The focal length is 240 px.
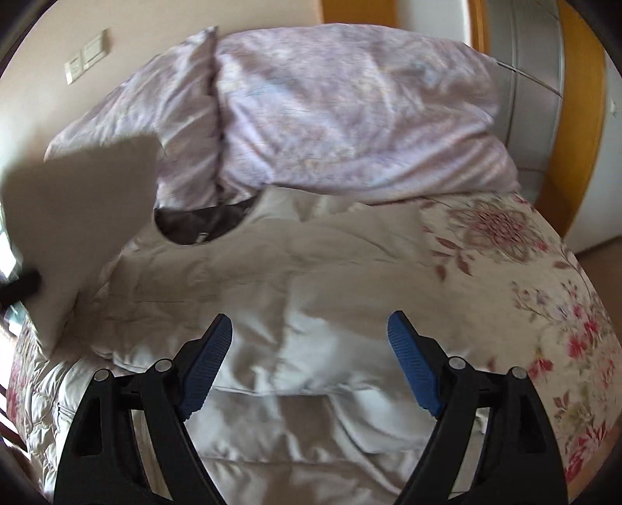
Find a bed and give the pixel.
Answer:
[544, 272]

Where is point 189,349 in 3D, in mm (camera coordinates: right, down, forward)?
(-47, 38, 79)

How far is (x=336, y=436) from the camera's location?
120 millimetres

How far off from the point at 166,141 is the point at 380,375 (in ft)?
1.406

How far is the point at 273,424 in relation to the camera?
4.99 inches

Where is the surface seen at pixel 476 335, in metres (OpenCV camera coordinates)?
(0.165, 0.083, 0.185)

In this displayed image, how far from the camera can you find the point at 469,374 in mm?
60

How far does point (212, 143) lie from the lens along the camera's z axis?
356mm

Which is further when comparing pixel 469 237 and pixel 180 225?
pixel 180 225

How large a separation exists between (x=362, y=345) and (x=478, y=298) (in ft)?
0.572

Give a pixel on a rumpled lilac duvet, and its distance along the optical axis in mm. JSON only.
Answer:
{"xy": [331, 109], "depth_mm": 299}

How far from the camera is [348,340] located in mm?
138

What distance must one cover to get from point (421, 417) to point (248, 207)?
326 mm

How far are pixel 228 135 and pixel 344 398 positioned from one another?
40.4 centimetres

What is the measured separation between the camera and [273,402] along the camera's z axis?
137 mm

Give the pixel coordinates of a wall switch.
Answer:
(86, 56)

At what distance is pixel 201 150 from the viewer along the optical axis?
0.345m

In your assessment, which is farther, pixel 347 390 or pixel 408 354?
pixel 347 390

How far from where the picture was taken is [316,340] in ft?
0.476

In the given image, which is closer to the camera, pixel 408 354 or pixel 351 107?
pixel 408 354
